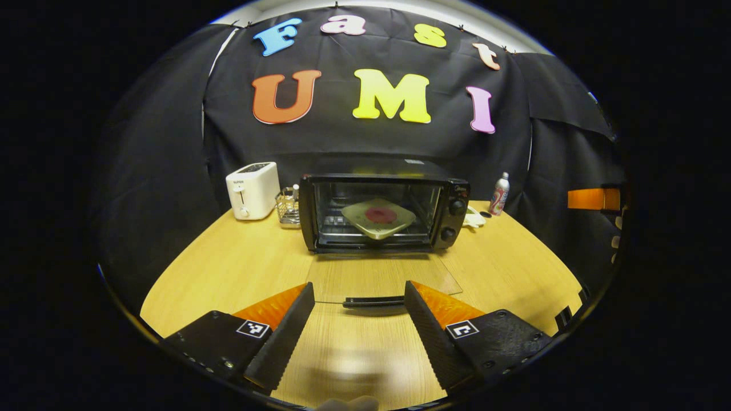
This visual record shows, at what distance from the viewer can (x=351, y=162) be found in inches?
16.34

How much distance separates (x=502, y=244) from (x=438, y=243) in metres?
0.228

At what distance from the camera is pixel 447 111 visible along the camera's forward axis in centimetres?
63.8

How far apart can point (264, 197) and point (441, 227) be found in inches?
18.44

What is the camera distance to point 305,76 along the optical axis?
520 millimetres

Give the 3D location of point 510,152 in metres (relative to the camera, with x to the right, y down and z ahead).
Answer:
(0.787, -0.351, 0.696)

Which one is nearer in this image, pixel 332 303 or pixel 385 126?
pixel 332 303

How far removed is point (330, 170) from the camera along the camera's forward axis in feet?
1.064

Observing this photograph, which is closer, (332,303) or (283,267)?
(332,303)

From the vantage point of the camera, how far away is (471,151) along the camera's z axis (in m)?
0.712

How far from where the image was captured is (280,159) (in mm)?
648

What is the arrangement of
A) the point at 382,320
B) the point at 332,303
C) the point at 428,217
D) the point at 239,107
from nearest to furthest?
the point at 382,320 < the point at 332,303 < the point at 428,217 < the point at 239,107

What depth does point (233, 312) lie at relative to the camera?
0.640 feet

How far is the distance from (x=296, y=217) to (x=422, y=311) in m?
0.431

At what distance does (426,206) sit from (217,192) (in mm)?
859

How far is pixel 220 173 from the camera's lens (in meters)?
0.616

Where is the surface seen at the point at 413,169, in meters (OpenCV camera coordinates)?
(0.103, -0.098, 0.365)

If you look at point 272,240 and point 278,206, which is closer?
point 272,240

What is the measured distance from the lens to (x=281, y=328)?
7.1 cm

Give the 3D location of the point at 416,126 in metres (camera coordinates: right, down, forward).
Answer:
(0.216, -0.393, 0.659)

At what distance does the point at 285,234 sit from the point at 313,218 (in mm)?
144

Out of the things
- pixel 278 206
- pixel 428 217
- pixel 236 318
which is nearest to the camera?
pixel 236 318

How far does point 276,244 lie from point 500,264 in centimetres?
52.8
